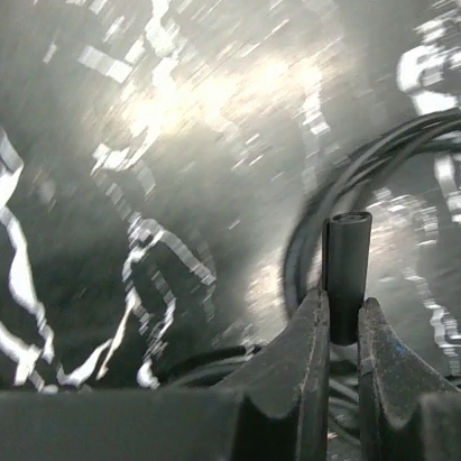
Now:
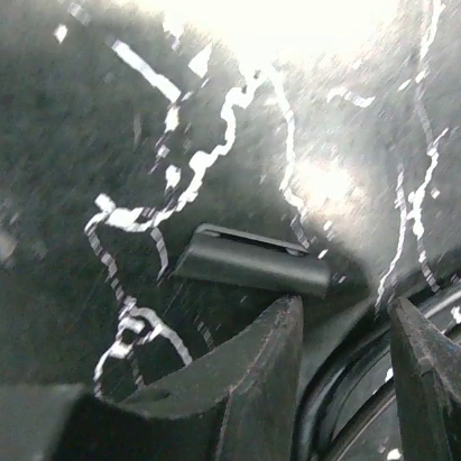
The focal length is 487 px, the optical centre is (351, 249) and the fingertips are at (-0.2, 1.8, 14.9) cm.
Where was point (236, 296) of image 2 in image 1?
[206, 200]
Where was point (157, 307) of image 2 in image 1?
[156, 216]
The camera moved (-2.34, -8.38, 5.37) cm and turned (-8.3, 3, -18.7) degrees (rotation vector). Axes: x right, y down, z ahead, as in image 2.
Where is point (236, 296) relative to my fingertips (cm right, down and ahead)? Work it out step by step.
In image 1: (206, 200)
Lens distortion: small
Corrected for the turn = (206, 200) rotated by (8.3, -3, 18.7) degrees = (209, 76)
Parallax in y = 76 - 296 = -220 px
Pixels from centre = 76 - 249 = -173 px
Depth = (focal length * move down - pixels from centre * move ahead) / parallax = (487 * (-8.38) - (-173) * 5.37) / (-220) = (-4081.06 - (-929.01)) / (-220) = -3152.05 / (-220) = 14.3 cm
Right of the camera = (x - centre x) * depth / focal length = (236 - 351) * 14.3 / 487 = -3.4 cm
Down from the camera = (y - centre y) * depth / focal length = (296 - 249) * 14.3 / 487 = 1.4 cm
From the fingertips = (right, down, depth) - fingertips = (-3.4, 1.4, 14.3) - (-0.2, 1.8, 14.9) = (-3.2, -0.4, -0.6) cm
Between the fingers? maybe
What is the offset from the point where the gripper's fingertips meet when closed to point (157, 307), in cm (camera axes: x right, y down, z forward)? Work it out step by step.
In image 1: (156, 216)
Lens distortion: small
Corrected for the turn = (156, 216) rotated by (8.3, -3, 18.7) degrees = (154, 75)
Parallax in y = 75 - 307 = -232 px
Pixels from centre = 75 - 249 = -174 px
Depth = (focal length * move down - pixels from centre * move ahead) / parallax = (487 * (-8.38) - (-174) * 5.37) / (-232) = (-4081.06 - (-934.38)) / (-232) = -3146.68 / (-232) = 13.6 cm
Right of the camera = (x - centre x) * depth / focal length = (157 - 351) * 13.6 / 487 = -5.4 cm
Down from the camera = (y - centre y) * depth / focal length = (307 - 249) * 13.6 / 487 = 1.6 cm
From the fingertips = (right, down, depth) - fingertips = (-5.4, 1.6, 13.6) - (-0.2, 1.8, 14.9) = (-5.2, -0.2, -1.3) cm
Between the fingers? no
